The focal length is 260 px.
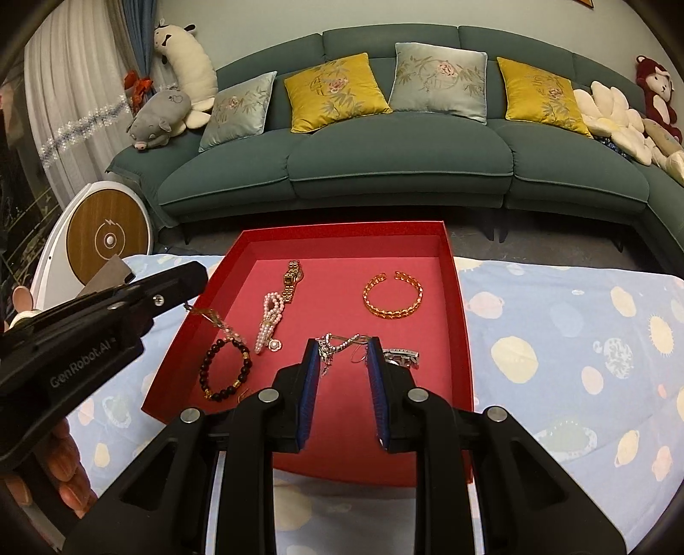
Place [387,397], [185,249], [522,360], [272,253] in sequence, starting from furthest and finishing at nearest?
1. [185,249]
2. [272,253]
3. [522,360]
4. [387,397]

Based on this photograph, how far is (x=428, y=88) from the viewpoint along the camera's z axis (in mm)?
811

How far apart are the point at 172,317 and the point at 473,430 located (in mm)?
343

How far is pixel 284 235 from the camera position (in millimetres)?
304

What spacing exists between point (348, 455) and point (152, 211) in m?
1.335

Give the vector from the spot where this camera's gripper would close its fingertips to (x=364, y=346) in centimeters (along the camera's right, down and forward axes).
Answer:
(1.8, 2.4, 9.4)

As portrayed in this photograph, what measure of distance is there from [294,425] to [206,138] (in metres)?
1.445

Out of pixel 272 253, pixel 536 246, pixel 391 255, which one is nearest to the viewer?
pixel 391 255

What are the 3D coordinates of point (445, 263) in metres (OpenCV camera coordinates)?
(0.101, -0.013, 0.243)

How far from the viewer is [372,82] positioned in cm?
90.6

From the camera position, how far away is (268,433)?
0.213 feet

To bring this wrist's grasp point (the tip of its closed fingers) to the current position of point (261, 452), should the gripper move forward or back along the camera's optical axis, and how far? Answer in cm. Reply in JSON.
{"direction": "back", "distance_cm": 7.5}

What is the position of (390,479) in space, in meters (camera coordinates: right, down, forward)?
(0.033, 0.139, 0.139)

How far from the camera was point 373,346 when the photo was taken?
11.0 cm

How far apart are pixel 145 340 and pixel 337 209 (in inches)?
40.14

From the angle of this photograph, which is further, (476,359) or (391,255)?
(391,255)

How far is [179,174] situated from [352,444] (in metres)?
1.198

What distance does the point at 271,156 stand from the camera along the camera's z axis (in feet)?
2.631

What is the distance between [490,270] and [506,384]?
0.132m

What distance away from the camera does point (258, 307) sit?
27.7 centimetres

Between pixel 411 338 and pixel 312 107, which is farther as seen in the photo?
pixel 312 107

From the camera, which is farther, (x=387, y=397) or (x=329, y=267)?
(x=329, y=267)

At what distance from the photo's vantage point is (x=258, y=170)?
80.0 centimetres

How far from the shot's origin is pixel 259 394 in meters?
0.077

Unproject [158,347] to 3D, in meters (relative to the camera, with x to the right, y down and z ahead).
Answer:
(-0.224, 0.086, 0.255)

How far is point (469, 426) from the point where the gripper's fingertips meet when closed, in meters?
0.076

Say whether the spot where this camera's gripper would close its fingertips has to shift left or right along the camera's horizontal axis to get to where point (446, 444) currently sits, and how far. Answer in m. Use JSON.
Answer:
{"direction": "right", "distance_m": 0.026}
